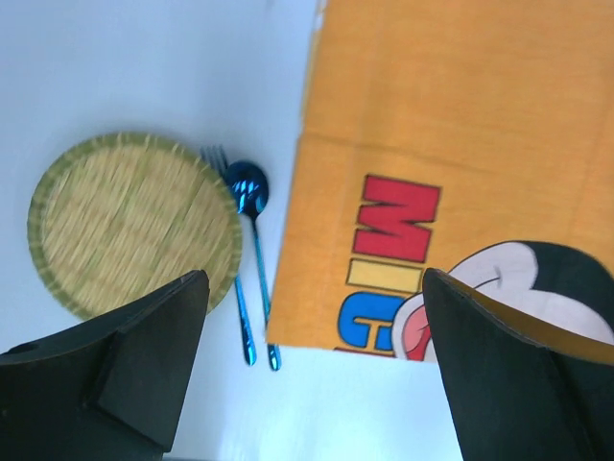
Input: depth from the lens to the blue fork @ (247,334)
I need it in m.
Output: 0.37 m
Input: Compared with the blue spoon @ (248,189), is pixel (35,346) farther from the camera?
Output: no
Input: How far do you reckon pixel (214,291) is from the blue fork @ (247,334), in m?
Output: 0.06 m
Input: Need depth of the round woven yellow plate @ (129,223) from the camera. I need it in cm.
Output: 33 cm
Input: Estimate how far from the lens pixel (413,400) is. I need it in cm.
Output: 40 cm
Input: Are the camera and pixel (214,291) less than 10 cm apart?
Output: no
